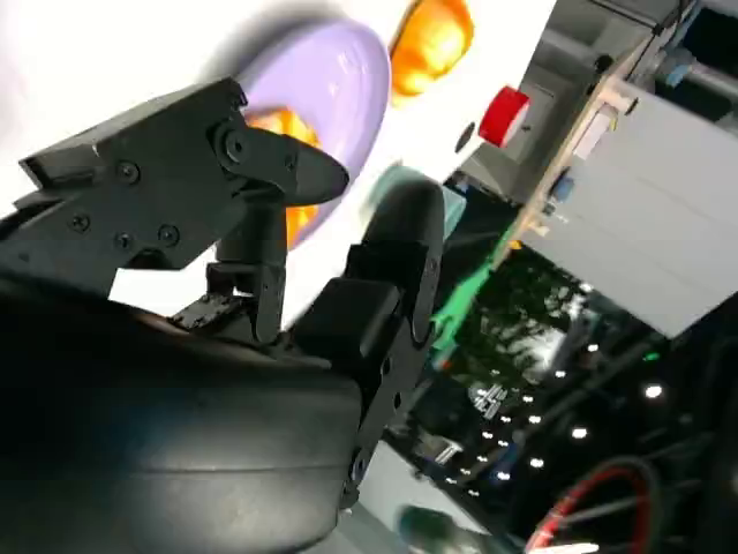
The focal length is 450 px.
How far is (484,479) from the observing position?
4.988m

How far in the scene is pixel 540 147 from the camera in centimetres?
223.7

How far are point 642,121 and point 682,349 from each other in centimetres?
310.5

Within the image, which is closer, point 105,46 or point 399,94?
point 105,46

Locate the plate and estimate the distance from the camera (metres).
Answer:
[336, 81], 0.344 metres

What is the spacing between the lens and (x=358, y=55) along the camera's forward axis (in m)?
0.336

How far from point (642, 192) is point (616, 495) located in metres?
3.630

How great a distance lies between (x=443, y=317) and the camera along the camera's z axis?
1.160 meters

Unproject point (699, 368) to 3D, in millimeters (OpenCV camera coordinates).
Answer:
(3081, 818, 4174)

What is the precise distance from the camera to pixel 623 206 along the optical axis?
7.643 ft

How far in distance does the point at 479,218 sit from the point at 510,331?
12.629ft

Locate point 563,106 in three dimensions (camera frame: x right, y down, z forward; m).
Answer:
(0.913, -0.822, 2.112)

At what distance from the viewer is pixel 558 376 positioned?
15.446 feet

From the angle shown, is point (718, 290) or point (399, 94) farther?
point (718, 290)

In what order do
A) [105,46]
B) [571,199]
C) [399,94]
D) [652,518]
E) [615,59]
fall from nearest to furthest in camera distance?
[105,46], [399,94], [615,59], [571,199], [652,518]

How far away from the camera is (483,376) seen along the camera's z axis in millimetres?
4939

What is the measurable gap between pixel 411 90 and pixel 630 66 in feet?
6.672

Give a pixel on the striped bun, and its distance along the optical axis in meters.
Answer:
[432, 39], 0.382 meters

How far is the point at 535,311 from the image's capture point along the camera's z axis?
465.7 cm
